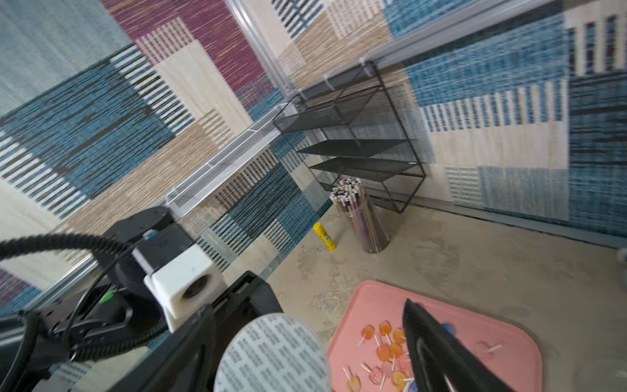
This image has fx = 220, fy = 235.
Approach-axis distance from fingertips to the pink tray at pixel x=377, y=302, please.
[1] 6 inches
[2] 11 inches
2
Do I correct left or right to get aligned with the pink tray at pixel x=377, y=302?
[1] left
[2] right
2
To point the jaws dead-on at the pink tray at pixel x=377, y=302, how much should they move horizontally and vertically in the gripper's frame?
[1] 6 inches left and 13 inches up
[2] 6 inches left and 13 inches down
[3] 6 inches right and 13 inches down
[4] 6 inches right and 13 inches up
3
